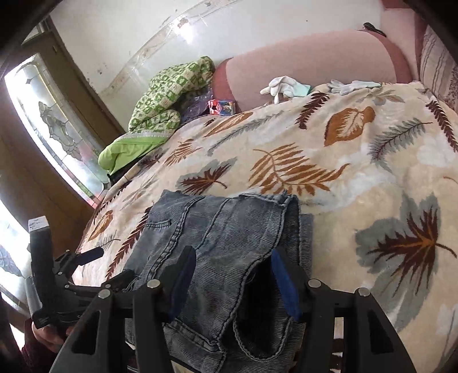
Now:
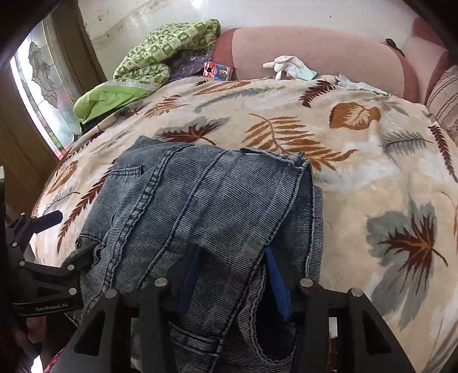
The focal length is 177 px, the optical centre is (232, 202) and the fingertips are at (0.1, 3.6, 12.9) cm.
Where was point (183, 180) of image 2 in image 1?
[198, 227]
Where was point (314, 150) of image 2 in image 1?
[310, 174]
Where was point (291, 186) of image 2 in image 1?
[278, 221]
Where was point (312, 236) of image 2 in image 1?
[300, 257]
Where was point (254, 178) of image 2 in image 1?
[249, 218]
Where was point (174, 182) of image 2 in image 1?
[191, 230]
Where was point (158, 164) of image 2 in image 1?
[180, 218]
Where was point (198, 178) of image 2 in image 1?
[209, 225]
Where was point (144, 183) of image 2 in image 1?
[171, 233]
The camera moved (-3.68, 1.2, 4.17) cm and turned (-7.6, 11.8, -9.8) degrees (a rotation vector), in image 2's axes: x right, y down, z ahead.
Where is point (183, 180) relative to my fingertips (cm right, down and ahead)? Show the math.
In image 1: (198, 227)
Lens distortion: small
With the camera's turn undone = (198, 227) rotated by (7.6, -11.8, 9.8) degrees = (157, 195)
Shift in x = 157 − 183 = -26 px
Pixels from centre = 157 − 232 = -75 px
Depth = (focal length × move right − pixels from centre × move ahead) / shift = (177 × (-3.68) − (-75) × 4.17) / (-26) = (-651.36 − (-312.75)) / (-26) = -338.61 / (-26) = 13.0 cm
Right of the camera = (x − centre x) × depth / focal length = (183 − 232) × 13.0 / 177 = -3.6 cm
Down from the camera = (y − centre y) × depth / focal length = (180 − 202) × 13.0 / 177 = -1.6 cm
Offset = (right, down, depth) − fingertips = (-3.6, -1.6, 13.0) − (0.1, 3.6, 12.9) = (-3.7, -5.2, 0.1) cm
Between the fingers? no
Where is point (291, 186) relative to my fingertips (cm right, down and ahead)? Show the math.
In image 1: (278, 221)
Lens distortion: small
With the camera's turn undone = (278, 221) rotated by (7.6, -11.8, 9.8) degrees = (239, 201)
Shift in x = 239 − 291 = -52 px
Pixels from centre = 239 − 232 = 7 px
Depth = (focal length × move right − pixels from centre × move ahead) / shift = (177 × (-3.68) − 7 × 4.17) / (-52) = (-651.36 − 29.19) / (-52) = -680.55 / (-52) = 13.1 cm
Right of the camera ≈ 4.6 cm
Down from the camera ≈ -1.2 cm
Offset = (right, down, depth) − fingertips = (4.6, -1.2, 13.1) − (0.1, 3.6, 12.9) = (4.5, -4.8, 0.2) cm
Between the fingers? no
